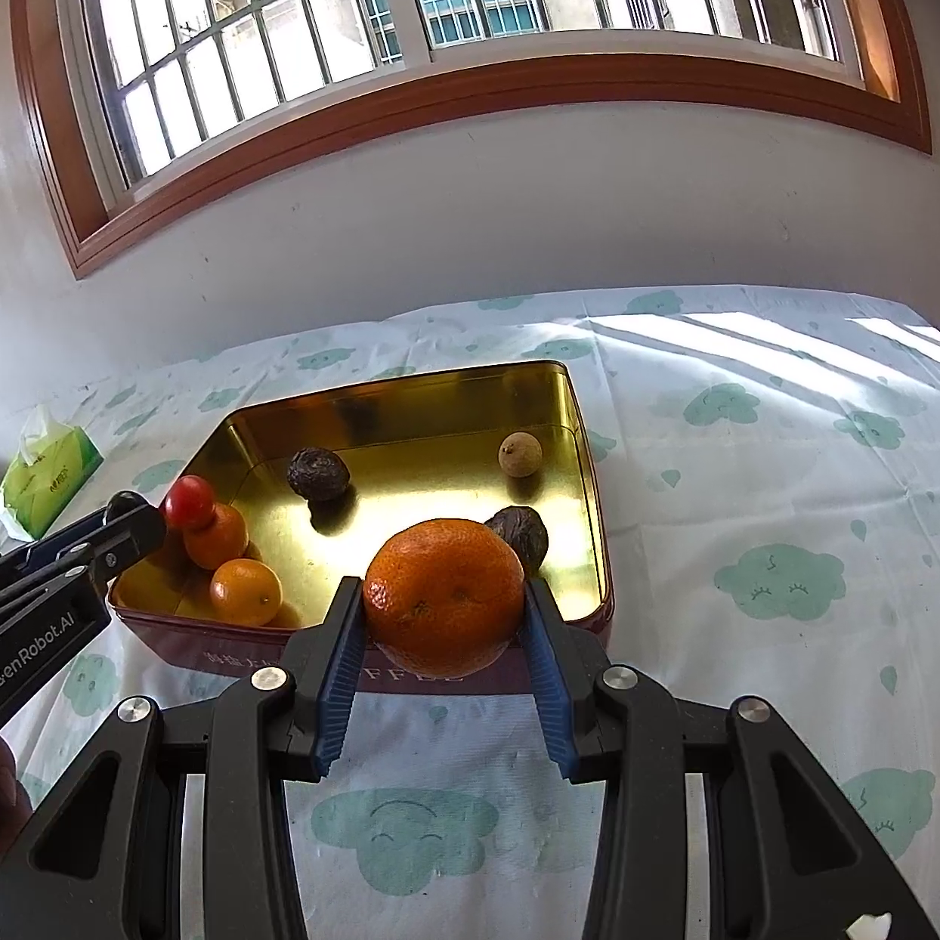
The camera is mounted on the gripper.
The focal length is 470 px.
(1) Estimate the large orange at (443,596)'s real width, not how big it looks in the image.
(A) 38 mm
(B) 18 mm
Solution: A
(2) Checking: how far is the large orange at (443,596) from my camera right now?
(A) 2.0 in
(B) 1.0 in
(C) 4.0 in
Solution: C
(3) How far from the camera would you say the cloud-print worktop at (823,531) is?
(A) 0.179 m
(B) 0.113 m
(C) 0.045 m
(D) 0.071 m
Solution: A
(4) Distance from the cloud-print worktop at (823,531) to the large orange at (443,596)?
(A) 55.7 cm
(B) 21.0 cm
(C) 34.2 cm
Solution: B
